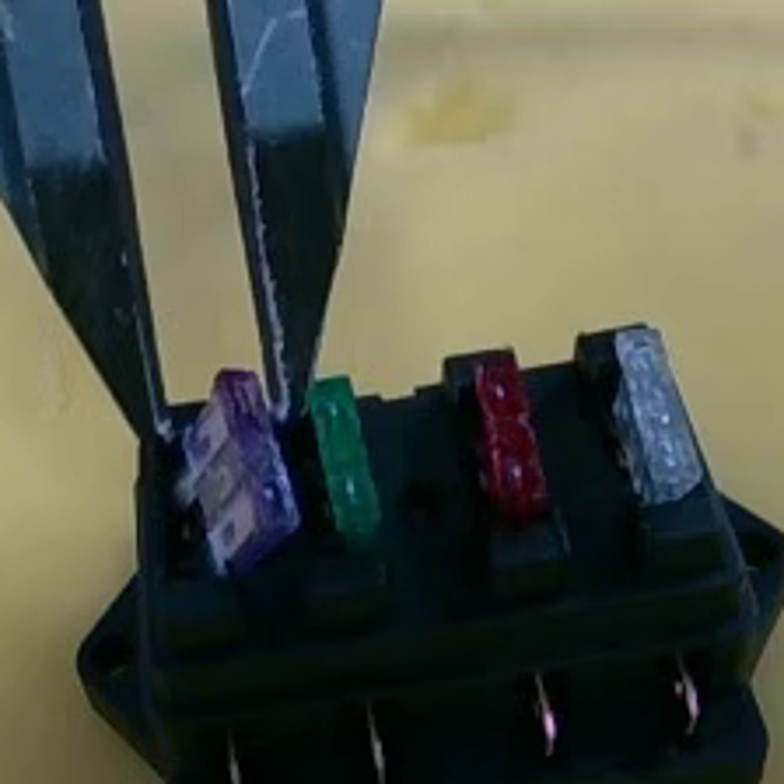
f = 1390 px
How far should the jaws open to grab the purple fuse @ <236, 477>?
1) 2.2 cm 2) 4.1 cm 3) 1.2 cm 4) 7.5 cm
3) 1.2 cm
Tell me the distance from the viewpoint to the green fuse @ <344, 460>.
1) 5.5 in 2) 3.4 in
1) 5.5 in
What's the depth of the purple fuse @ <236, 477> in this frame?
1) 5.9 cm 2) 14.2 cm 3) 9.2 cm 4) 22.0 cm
2) 14.2 cm
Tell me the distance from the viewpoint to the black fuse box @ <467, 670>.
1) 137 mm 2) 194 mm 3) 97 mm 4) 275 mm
1) 137 mm
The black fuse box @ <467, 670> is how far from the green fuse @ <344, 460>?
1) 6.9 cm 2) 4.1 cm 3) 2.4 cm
3) 2.4 cm
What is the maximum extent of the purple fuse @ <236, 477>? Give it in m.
0.018 m
